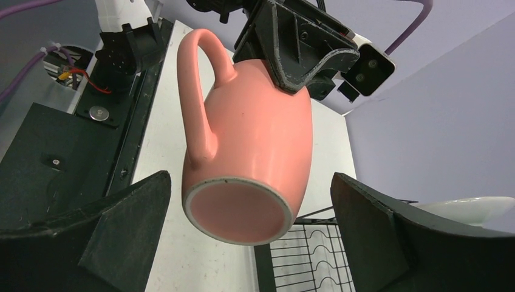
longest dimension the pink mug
About 4.6 in, I think.
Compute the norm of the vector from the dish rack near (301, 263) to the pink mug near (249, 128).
It comes to 22.0 in.
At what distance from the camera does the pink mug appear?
Estimated at 5.2 in.
